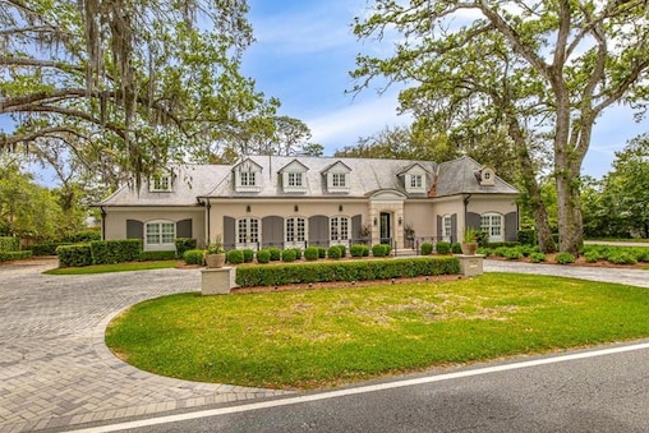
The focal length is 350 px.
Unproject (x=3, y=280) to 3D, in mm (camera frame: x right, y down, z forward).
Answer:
(-11547, 2294, 12000)

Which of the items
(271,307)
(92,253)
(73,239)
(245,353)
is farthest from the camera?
(73,239)

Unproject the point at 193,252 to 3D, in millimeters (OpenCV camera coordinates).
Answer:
(-5901, 1607, 15505)

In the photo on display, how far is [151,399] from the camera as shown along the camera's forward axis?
140 inches

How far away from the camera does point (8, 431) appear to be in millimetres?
2967

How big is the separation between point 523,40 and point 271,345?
52.4ft

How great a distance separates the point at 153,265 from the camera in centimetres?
1526

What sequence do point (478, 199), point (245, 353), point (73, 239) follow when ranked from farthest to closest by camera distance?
point (73, 239) → point (478, 199) → point (245, 353)

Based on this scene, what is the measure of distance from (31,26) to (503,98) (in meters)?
17.6

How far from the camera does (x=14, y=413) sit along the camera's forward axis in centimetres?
327

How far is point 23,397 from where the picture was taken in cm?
358

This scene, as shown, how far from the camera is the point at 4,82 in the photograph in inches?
349

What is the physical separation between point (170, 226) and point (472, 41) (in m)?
16.9

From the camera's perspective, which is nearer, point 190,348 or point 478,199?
point 190,348

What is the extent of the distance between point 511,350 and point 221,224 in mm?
14986

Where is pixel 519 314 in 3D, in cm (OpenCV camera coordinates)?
(363, 185, 686)

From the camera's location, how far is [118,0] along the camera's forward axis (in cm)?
528

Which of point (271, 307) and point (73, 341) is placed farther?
point (271, 307)

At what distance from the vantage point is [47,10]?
793cm

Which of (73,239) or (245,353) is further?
(73,239)

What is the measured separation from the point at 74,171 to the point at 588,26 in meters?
20.8

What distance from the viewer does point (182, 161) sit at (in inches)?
386

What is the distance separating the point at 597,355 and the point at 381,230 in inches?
620
